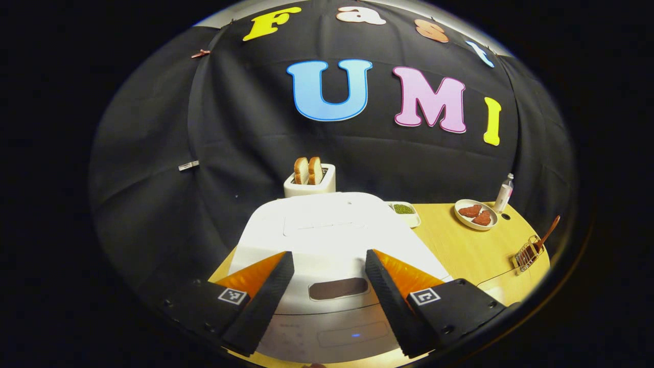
Distance (the surface at (213, 102), the surface at (376, 231)) (meters):
0.836
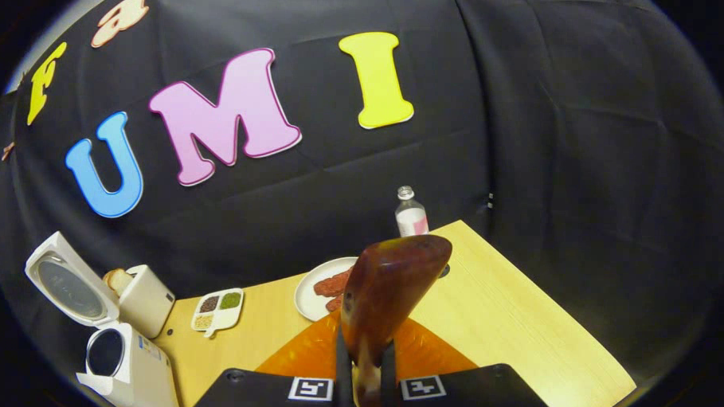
Distance (the surface at (276, 304), the spoon @ (384, 295)) (meters):
0.548
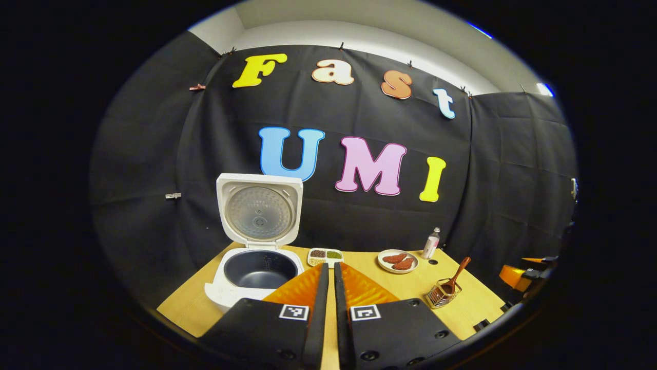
Distance (the open rice cooker @ (256, 266), the surface at (258, 248)) (meters):
0.077
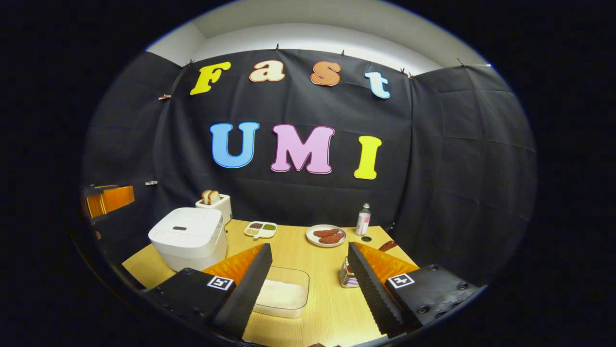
Distance (the spoon @ (387, 246), the cooker @ (190, 238)) (meters):
0.564
